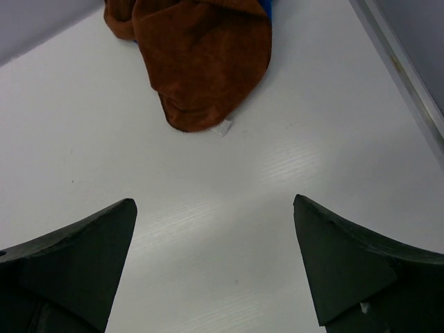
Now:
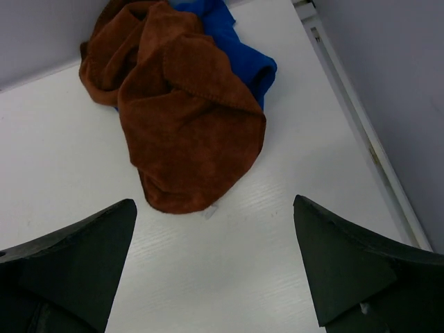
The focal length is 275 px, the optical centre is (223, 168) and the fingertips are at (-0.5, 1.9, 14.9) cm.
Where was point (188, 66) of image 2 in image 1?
out of view
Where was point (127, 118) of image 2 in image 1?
[142, 37]
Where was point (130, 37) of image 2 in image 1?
out of view
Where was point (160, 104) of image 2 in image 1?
[169, 17]
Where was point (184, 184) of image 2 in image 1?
[199, 100]
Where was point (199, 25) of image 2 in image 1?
out of view
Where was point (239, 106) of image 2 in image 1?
[241, 8]
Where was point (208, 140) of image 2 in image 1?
[218, 52]
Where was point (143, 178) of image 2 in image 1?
[163, 100]
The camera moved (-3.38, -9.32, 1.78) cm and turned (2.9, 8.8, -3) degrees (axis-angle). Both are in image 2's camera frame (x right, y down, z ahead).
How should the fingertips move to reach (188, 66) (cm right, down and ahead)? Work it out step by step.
In image 1: out of view, so can't triangulate
Depth ≈ 26.8 cm
Right of the camera = (x - centre x) · depth / focal length = (188 - 223) · 26.8 / 275 = -3.4 cm
Down from the camera = (y - centre y) · depth / focal length = (66 - 168) · 26.8 / 275 = -9.9 cm
Offset = (right, down, depth) - fingertips = (-3.4, -9.9, 26.8) - (-0.5, 1.9, 14.9) = (-2.9, -11.8, 11.9) cm
Between the fingers? no
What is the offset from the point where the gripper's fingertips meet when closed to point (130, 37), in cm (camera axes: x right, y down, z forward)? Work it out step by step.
In image 1: out of view, so can't triangulate
Depth ≈ 30.7 cm
Right of the camera ≈ -10.5 cm
Down from the camera ≈ -14.8 cm
Offset = (right, down, depth) - fingertips = (-10.5, -14.8, 30.7) - (-0.5, 1.9, 14.9) = (-10.0, -16.7, 15.8) cm
Between the fingers? no
